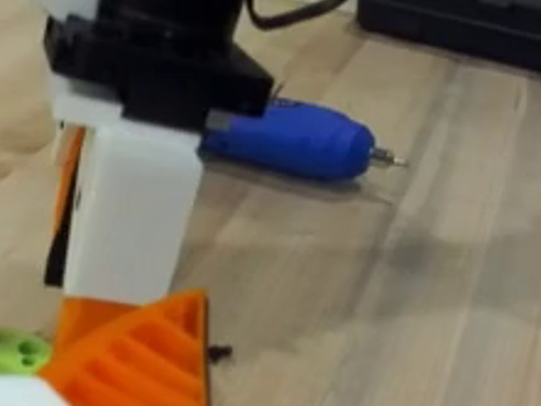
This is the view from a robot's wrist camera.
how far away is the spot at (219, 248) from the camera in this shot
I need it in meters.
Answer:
0.517 m.
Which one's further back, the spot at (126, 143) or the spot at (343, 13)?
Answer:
The spot at (343, 13).
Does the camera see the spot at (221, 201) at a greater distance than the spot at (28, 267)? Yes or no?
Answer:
Yes.
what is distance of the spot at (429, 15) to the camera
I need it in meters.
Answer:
0.842 m.
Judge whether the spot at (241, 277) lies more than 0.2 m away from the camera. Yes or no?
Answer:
Yes.
